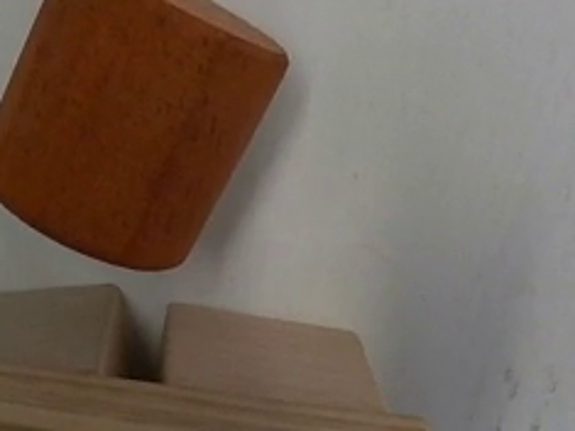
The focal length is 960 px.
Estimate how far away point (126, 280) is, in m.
0.144
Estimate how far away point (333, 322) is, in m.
0.147
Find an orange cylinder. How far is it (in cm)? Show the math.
Position in the image: (130, 106)
Edge pixels: (18, 62), (234, 170)
Apparent size = sqrt((234 - 18)^2 + (170 - 62)^2) = 241 px
Physical size ≈ 2.8 cm
Distance = focal length * physical size / apparent size = 960 * 2.8 / 241 = 11.2 cm
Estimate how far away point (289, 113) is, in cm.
13.3
